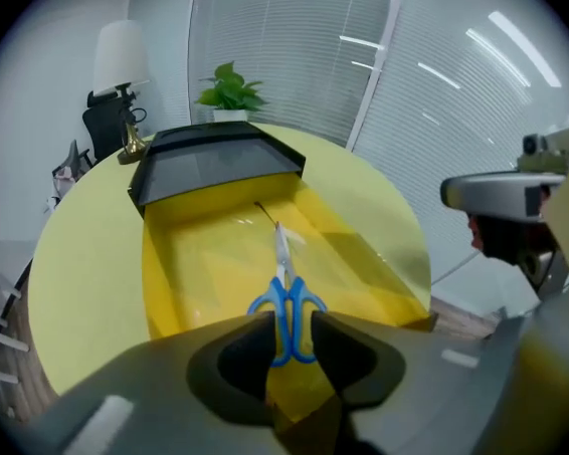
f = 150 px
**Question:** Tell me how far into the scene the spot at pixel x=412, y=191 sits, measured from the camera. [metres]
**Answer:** It's about 0.636 metres away.

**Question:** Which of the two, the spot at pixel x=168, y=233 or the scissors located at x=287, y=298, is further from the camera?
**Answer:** The spot at pixel x=168, y=233.

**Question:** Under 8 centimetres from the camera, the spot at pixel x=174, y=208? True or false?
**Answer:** false

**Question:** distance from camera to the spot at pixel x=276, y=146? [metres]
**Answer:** Roughly 0.236 metres from the viewpoint.

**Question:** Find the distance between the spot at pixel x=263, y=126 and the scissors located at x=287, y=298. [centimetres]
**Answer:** It comes to 75.2 centimetres.

